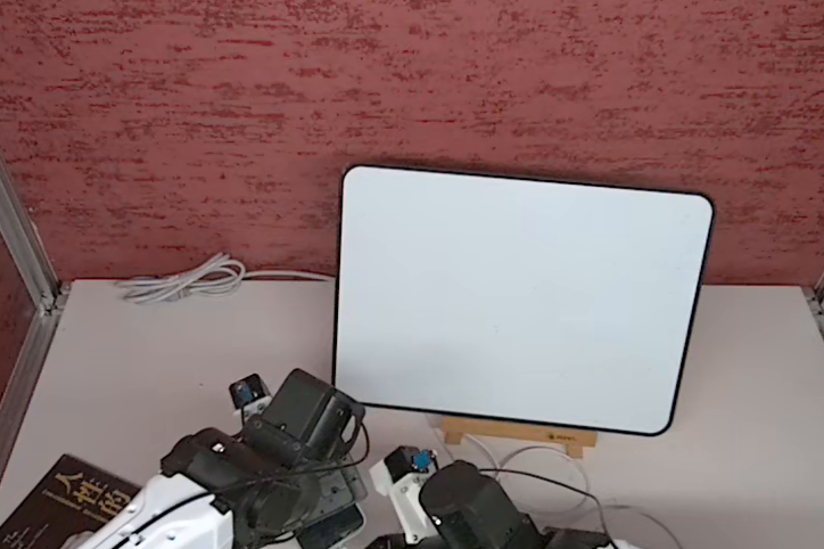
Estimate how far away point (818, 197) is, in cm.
114.6
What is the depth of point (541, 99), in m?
1.021
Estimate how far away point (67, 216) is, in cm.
117.3
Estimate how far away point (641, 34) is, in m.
0.960
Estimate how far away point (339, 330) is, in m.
0.993
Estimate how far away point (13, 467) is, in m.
1.039
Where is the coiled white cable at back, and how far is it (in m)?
(141, 289), 1.193 m
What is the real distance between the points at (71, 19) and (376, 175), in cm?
39.7
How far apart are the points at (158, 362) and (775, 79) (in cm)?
88.0
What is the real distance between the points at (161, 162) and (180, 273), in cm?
17.6
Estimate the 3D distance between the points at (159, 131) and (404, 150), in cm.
31.7
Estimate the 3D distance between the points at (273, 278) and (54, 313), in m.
0.330
